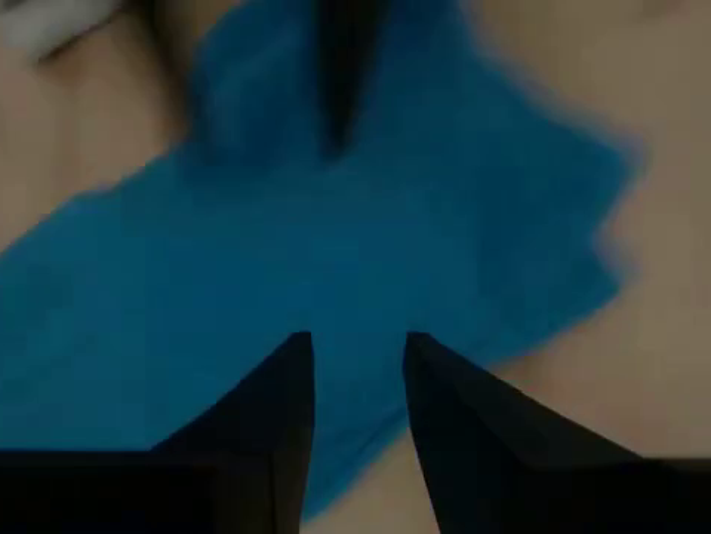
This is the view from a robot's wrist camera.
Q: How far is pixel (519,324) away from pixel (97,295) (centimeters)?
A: Estimated: 17.0cm.
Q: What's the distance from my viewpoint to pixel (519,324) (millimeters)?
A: I'd say 164mm.
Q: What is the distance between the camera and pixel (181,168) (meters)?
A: Roughly 0.209m from the viewpoint.
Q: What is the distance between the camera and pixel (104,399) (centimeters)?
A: Pixel (104,399) sits about 18.6cm away.
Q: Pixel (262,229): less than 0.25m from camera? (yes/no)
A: Yes
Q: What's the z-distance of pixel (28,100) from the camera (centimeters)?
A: It's 24.2cm away.
